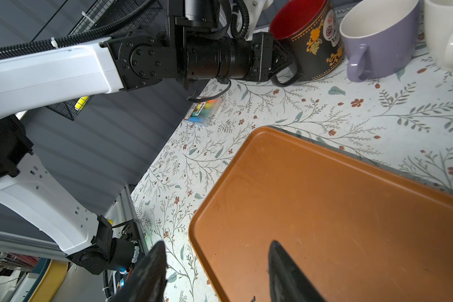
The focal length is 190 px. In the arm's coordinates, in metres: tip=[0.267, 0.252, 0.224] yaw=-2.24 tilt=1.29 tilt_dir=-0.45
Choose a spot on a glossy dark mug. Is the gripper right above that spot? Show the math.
Glossy dark mug: pixel (311, 37)
Going straight down, the gripper lands at: (324, 294)
Gap right in the picture ≈ 0.122 m (as if seen from straight overhead; perspective puts the point's pixel left of the landing spot)
Gap up in the picture ≈ 0.304 m
Picture right, in the arm's axes = (cos(yaw), sin(yaw)) = (cos(-2.24), sin(-2.24)) = (-0.620, -0.784)
Picture up, in the arm's axes = (-sin(yaw), cos(yaw)) = (0.784, -0.620)
Move = gap right * picture right + gap up * picture up = 0.122 * (-0.620, -0.784) + 0.304 * (0.784, -0.620) = (0.163, -0.284) m
New position = tip + move = (0.267, 0.252) + (0.163, -0.284) = (0.430, -0.032) m
Length of the move = sqrt(0.163^2 + (-0.284)^2) = 0.327 m
Lined up (within 0.02 m)? 0.327 >= 0.02, so no
